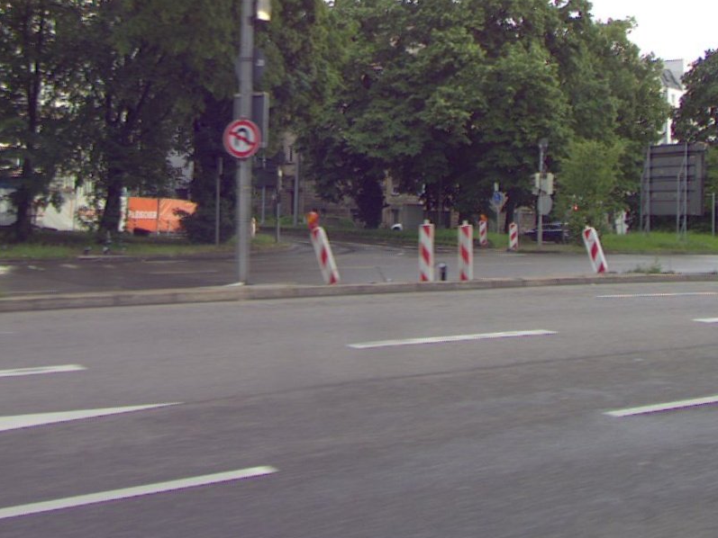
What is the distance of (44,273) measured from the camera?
62.5 feet

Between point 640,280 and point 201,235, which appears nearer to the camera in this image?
point 640,280

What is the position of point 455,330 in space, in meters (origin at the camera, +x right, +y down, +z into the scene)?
(1.01, 0.64, 10.10)

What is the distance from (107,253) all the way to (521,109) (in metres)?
29.6

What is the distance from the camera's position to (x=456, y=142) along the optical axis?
5674 cm

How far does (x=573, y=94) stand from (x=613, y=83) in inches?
528

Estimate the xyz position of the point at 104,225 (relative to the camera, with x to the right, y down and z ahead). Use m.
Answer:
(-8.84, -1.43, 29.90)

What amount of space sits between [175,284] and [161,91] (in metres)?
24.8

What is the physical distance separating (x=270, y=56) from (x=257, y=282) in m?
17.2

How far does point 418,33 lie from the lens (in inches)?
2208

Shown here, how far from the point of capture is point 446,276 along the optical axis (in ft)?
53.1

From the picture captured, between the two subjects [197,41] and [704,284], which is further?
[197,41]

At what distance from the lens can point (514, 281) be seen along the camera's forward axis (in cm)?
1665

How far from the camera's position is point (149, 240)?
29160 millimetres

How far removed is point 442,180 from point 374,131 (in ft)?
37.0

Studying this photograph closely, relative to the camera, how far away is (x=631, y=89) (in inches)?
2885

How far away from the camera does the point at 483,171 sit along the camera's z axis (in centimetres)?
5086

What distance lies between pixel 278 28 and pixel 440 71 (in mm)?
23622

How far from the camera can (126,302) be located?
1128 cm

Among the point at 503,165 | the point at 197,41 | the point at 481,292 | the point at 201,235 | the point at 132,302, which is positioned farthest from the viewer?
the point at 503,165

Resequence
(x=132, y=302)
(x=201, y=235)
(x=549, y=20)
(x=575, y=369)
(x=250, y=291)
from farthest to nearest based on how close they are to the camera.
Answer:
(x=549, y=20) > (x=201, y=235) > (x=250, y=291) > (x=132, y=302) > (x=575, y=369)

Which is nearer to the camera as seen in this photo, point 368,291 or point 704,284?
point 368,291

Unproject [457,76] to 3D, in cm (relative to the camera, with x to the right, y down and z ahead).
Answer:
(532, -1037, 5046)
